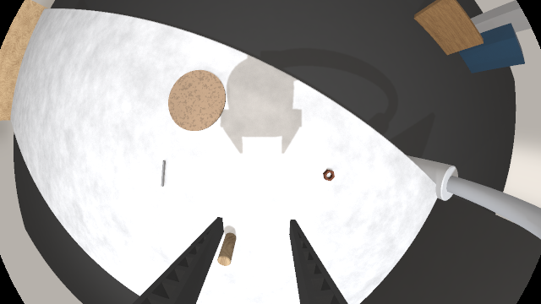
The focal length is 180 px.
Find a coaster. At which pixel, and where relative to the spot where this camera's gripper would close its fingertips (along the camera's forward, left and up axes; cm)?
(197,100), offset (12.4, 10.1, 13.6)

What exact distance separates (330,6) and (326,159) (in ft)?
3.811

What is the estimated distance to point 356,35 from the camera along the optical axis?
88.8 centimetres

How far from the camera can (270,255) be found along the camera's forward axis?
29.5cm

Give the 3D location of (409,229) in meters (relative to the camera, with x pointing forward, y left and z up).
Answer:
(0.307, -0.327, -0.182)

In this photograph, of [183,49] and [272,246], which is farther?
[272,246]

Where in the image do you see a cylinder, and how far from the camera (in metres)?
(226,249), 0.236 metres

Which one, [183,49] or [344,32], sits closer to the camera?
[183,49]

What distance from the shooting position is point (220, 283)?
30.1 centimetres

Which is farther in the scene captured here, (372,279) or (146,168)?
(372,279)

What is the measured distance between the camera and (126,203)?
0.272 metres

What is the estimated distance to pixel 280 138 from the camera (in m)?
0.270

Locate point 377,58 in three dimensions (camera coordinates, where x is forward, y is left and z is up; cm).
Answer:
(91.0, -69.0, 60.3)

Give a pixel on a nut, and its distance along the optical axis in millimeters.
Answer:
(325,175), 271 millimeters

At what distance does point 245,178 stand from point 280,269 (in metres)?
0.200

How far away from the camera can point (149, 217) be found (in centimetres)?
27.7

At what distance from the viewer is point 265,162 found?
27.4 cm

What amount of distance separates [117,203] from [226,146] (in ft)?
0.926

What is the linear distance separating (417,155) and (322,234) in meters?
1.204

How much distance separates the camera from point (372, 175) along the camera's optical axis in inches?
11.20
